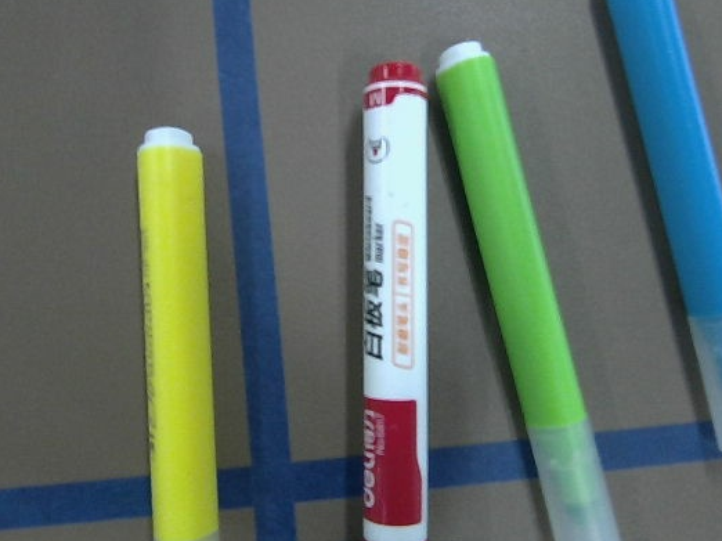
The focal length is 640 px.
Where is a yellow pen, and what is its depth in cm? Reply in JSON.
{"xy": [168, 159], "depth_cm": 15.6}
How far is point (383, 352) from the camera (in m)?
0.14
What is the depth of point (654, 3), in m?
0.17
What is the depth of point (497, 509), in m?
0.17
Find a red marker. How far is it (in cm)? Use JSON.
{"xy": [396, 100], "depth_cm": 14.5}
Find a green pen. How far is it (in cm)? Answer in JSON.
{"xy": [555, 415], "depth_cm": 15.5}
